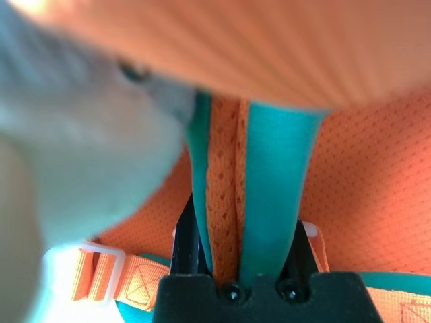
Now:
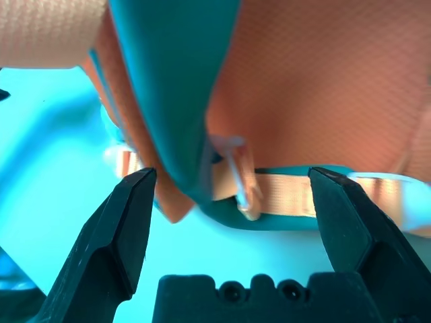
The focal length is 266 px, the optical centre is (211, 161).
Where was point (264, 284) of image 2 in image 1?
on the gripper
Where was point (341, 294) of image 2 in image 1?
on the gripper
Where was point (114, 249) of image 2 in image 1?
on the gripper
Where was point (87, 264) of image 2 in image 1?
on the gripper
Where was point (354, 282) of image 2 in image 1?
on the gripper
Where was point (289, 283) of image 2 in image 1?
on the gripper
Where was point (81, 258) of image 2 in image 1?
on the gripper
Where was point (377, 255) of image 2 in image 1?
on the gripper
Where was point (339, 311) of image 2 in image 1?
on the gripper
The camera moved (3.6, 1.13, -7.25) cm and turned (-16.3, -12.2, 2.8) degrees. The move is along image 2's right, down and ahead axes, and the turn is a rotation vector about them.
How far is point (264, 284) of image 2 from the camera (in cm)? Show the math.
Match in image 1: it moves with the camera, so can't triangulate
Estimated depth ≈ 6.3 cm
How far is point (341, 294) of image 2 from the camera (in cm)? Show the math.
Match in image 1: it moves with the camera, so can't triangulate
Estimated depth ≈ 6.1 cm
